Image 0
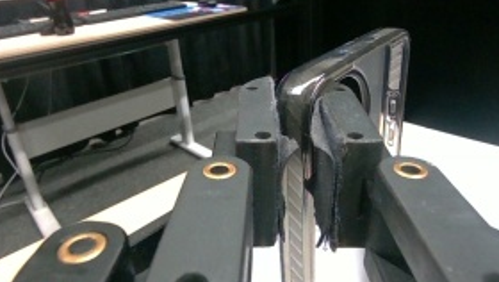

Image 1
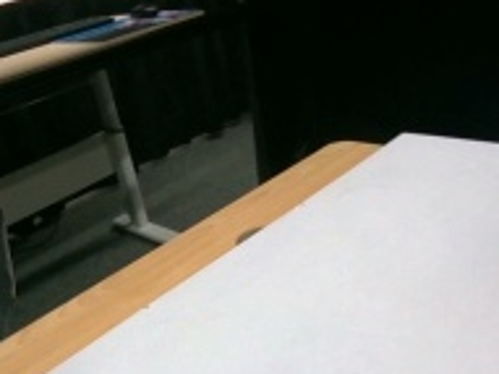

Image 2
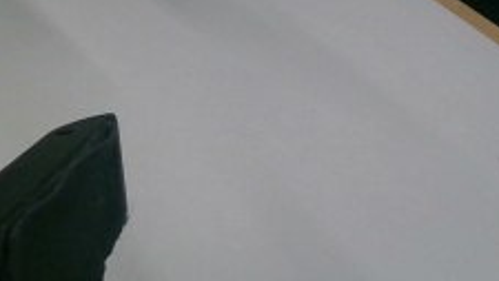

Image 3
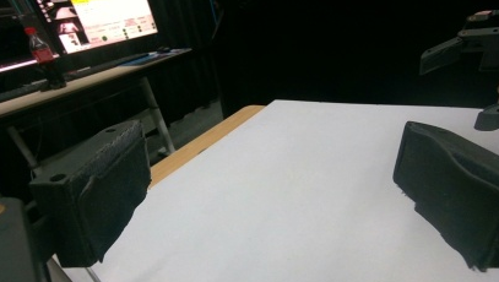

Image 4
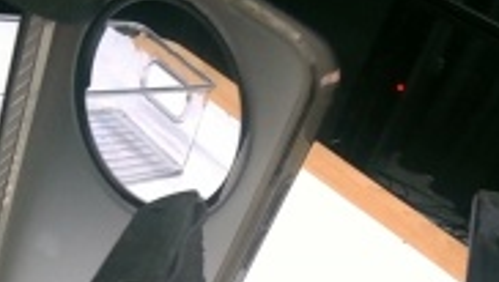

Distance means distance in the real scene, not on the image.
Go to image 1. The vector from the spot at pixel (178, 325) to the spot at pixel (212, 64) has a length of 2.39 meters.
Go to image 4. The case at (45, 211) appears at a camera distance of 0.16 meters.
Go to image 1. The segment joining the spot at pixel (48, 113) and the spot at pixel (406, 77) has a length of 1.29 meters.
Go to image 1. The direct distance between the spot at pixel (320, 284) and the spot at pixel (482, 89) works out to 1.05 meters.
